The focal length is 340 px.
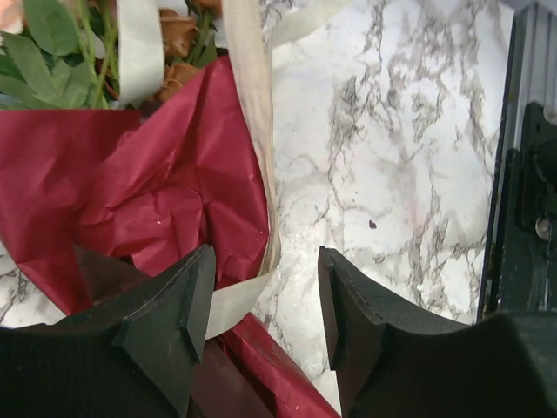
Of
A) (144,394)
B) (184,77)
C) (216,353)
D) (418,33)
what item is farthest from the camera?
(418,33)

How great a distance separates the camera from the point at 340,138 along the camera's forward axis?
13.77 inches

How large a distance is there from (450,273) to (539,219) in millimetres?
156

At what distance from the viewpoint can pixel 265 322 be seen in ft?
0.897

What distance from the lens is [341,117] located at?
35.7 centimetres

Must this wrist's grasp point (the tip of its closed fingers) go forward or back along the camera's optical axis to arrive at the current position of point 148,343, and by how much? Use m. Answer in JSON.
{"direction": "back", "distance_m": 0.073}

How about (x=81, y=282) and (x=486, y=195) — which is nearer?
(x=81, y=282)

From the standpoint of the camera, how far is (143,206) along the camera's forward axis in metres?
0.219

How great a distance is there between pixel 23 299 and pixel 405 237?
320 mm

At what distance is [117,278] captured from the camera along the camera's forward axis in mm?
201

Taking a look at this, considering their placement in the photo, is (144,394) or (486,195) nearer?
(144,394)

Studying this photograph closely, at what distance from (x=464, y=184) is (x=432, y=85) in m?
0.130

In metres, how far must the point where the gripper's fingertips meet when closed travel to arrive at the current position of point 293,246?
0.152

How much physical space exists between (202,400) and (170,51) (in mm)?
251

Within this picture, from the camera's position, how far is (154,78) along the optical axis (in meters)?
0.211

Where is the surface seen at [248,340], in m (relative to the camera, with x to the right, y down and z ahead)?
(-0.020, 0.079, 0.212)

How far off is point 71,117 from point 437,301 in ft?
1.114

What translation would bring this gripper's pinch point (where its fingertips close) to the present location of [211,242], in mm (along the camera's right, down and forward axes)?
(-41, 1, 83)

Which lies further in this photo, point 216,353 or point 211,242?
point 211,242

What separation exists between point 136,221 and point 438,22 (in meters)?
0.473

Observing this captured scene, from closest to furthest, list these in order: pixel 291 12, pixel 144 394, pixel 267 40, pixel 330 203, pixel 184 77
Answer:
pixel 144 394 < pixel 184 77 < pixel 330 203 < pixel 267 40 < pixel 291 12

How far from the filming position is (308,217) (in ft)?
1.026

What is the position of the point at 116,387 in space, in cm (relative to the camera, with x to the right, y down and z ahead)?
(-3.1, 3.2, 6.2)

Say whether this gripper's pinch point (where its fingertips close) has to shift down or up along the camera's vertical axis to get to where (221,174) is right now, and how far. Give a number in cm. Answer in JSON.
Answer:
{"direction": "up", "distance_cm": 4.6}

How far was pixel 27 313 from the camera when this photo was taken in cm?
22.4

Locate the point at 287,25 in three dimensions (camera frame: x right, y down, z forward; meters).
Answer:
(0.007, -0.204, 0.368)

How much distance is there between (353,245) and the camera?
0.320 metres
